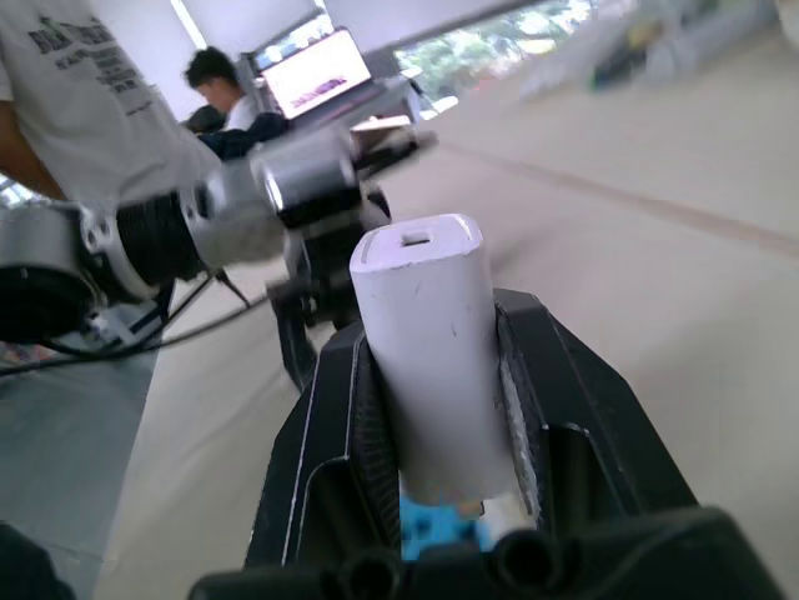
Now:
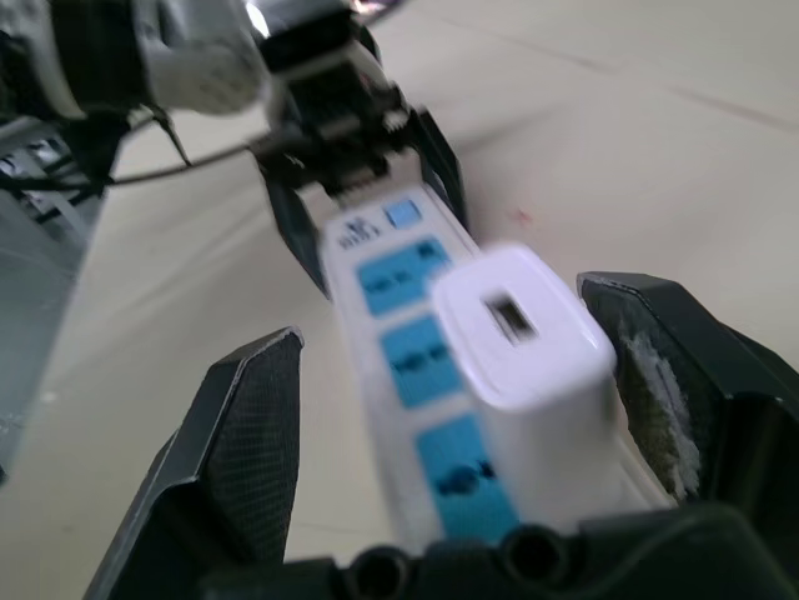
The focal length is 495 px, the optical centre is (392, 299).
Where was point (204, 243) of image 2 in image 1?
[247, 389]
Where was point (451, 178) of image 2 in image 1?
hidden
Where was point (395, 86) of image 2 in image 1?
hidden
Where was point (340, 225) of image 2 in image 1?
hidden
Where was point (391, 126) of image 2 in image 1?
hidden
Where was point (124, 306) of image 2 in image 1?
[182, 459]
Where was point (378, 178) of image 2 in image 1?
hidden
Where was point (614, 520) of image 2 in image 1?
on the gripper
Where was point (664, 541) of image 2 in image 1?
on the gripper
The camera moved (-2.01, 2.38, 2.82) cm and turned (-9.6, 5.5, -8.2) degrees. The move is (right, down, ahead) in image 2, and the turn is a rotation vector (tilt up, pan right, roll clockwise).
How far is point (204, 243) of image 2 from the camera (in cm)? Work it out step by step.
Same point in image 1: (247, 389)
Lens distortion: small
Corrected for the turn = (247, 389) rotated by (9.6, -5.5, 8.2) degrees = (190, 282)
Disparity in y = 282 - 243 = 39 px
Pixels from centre = 282 - 299 = -17 px
Depth = (focal length · move down - pixels from centre · move ahead) / disparity = (495 · 2.38 - (-17) · 2.82) / 39 = (1178.1 - (-47.94)) / 39 = 1226.04 / 39 = 31.4 cm
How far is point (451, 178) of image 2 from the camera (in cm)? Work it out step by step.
Same point in image 1: hidden, so can't triangulate
Depth by eye ≈ 21.6 cm
